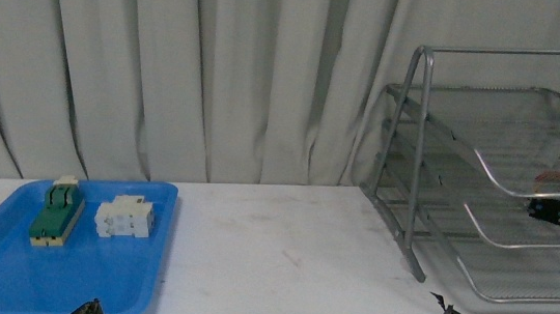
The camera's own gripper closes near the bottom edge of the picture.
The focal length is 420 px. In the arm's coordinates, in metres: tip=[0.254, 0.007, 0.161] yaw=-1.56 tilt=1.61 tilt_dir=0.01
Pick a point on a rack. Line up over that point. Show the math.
Rack: at (482, 158)
Spot straight below the gripper: below the image
Gap right in the image ≈ 0.249 m
Gap up in the image ≈ 0.311 m
Image right, in the arm's axes = (cos(yaw), sin(yaw)) = (cos(-1.56), sin(-1.56)) = (0.011, -1.000)
Image up, in the arm's axes = (-sin(yaw), cos(yaw)) = (1.000, 0.011)
Move = gap right × image right + gap up × image up = 0.249 × (0.011, -1.000) + 0.311 × (1.000, 0.011) = (0.314, -0.246) m
Target = tip + move = (0.254, 0.007) + (0.314, -0.246) = (0.568, -0.239) m
Distance to move = √(0.314² + (-0.246)²) = 0.399 m
Lined up to begin with (within 0.02 m)? 0.399 ≥ 0.02, so no
